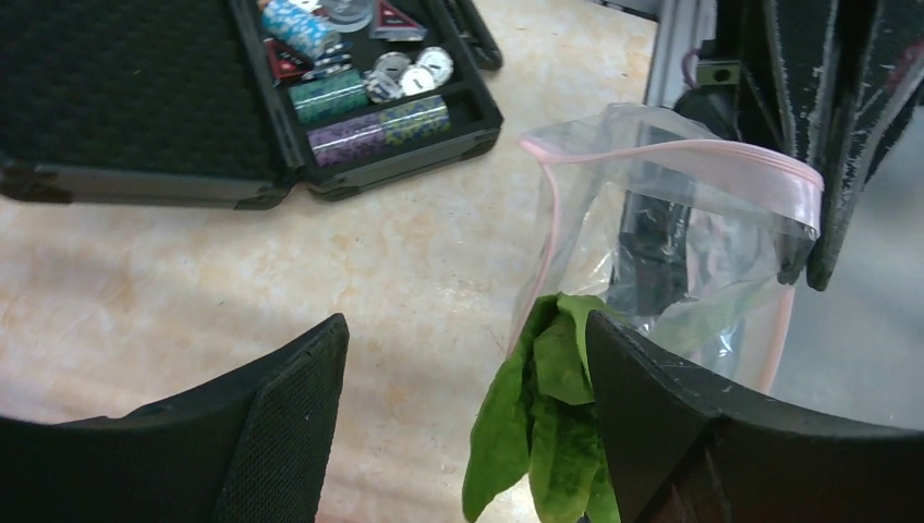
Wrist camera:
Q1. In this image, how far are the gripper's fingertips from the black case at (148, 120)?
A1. About 37.8cm

